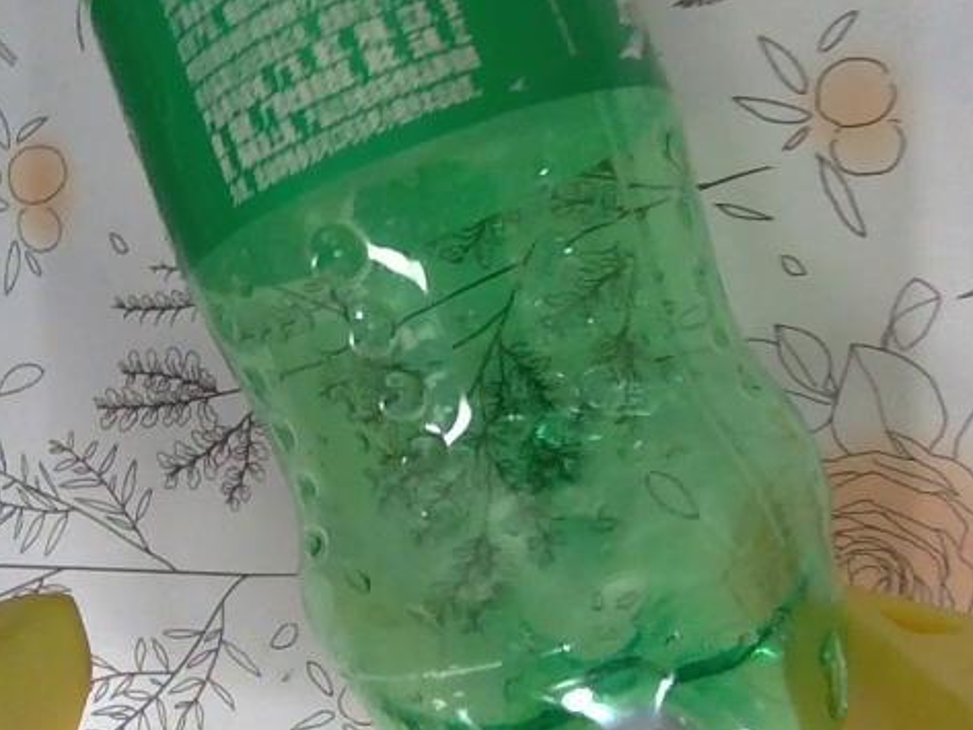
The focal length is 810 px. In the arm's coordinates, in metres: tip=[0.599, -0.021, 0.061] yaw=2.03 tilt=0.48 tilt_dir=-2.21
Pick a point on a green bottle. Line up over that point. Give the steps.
Green bottle: at (385, 66)
Going straight down, the gripper lands at: (435, 628)
Gap right in the image ≈ 0.000 m
Gap up in the image ≈ 0.061 m
Image right, in the arm's axes = (cos(yaw), sin(yaw)) = (cos(2.03), sin(2.03)) = (-0.443, 0.896)
Image up, in the arm's axes = (-sin(yaw), cos(yaw)) = (-0.896, -0.443)
Move = gap right * image right + gap up * image up = 0.000 * (-0.443, 0.896) + 0.061 * (-0.896, -0.443) = (-0.055, -0.027) m
Goal = tip + move = (0.599, -0.021) + (-0.055, -0.027) = (0.544, -0.048) m
Length of the move = sqrt((-0.055)^2 + (-0.027)^2) = 0.061 m
Lined up to begin with (within 0.02 m)? 0.061 >= 0.02, so no
